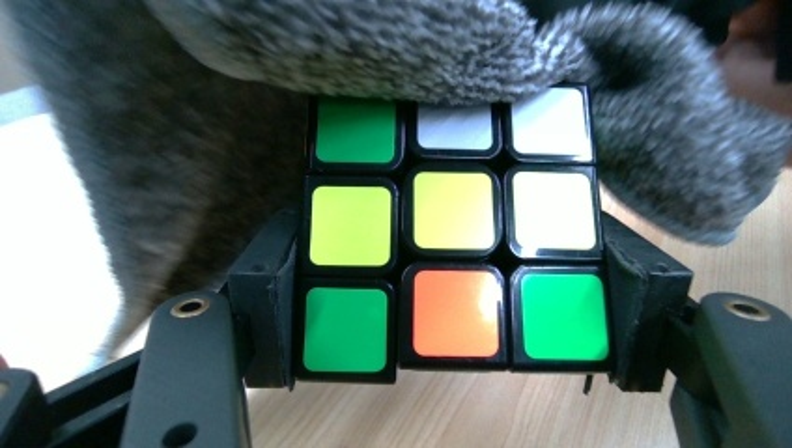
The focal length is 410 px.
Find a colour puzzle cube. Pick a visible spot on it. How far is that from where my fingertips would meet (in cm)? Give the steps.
Where the fingertips would meet: pixel (430, 251), depth: about 11.4 cm
Colour puzzle cube: pixel (452, 277), depth: about 8.2 cm
Ahead = object depth - fingertip depth = 8.2 - 11.4 = -3.2 cm
Right of the fingertips: about 0.2 cm
Down from the fingertips: about 0.3 cm
Distance = sqrt(ahead^2 + right^2 + down^2) = sqrt((-3.2)^2 + 0.2^2 + 0.3^2) = 3.2 cm
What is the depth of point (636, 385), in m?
0.077
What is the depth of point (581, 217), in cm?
8.4
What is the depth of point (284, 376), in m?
0.077
